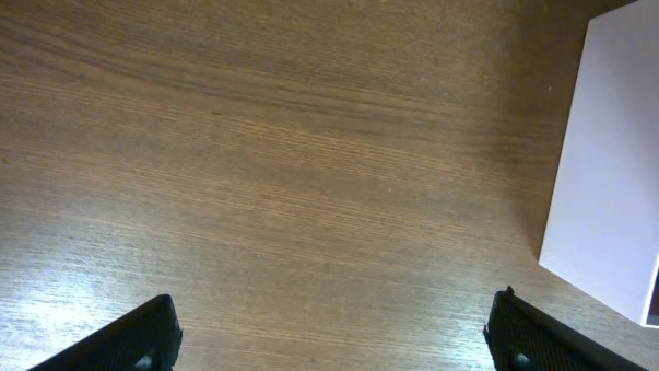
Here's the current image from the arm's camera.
How far away from the viewer does the surface at x=357, y=95 sit?
A. 25.7 cm
B. 43.7 cm
-> A. 25.7 cm
From this vantage point, how far off is the surface at x=89, y=135?
A. 122.1 cm
B. 25.5 cm
C. 55.8 cm
D. 267.4 cm
-> B. 25.5 cm
what is distance between the surface at x=97, y=193 and the surface at x=290, y=274
A. 29.0 cm
B. 15.4 cm
C. 8.1 cm
-> B. 15.4 cm
How far away from the viewer does the surface at x=290, y=274 sit?
A. 27.7 cm
B. 57.9 cm
-> A. 27.7 cm
How far is the surface at x=357, y=95 located from the surface at x=244, y=298?
A. 17.8 cm
B. 7.4 cm
C. 11.4 cm
-> A. 17.8 cm
How far into the scene is the surface at x=244, y=298, counting from the camera?
A. 13.3 cm
B. 27.9 cm
-> B. 27.9 cm
Depth estimate for the surface at x=129, y=151, please.
A. 57.8 cm
B. 25.8 cm
C. 38.6 cm
-> B. 25.8 cm
